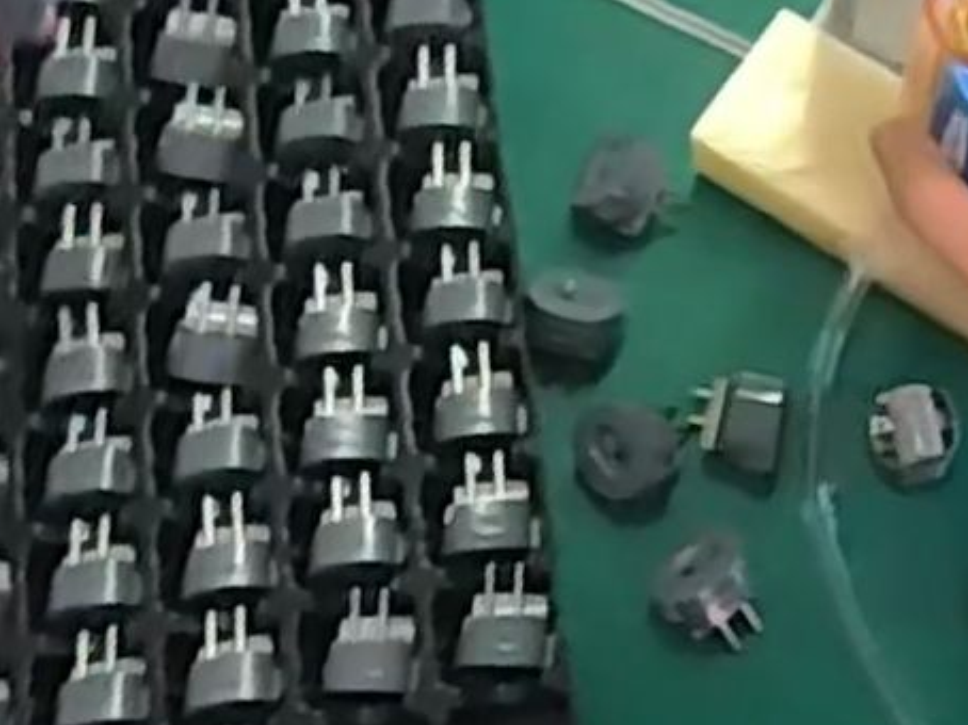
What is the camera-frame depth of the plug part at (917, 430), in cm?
45.2
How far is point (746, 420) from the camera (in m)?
0.445
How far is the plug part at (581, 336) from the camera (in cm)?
47.0
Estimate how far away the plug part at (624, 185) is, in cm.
48.7
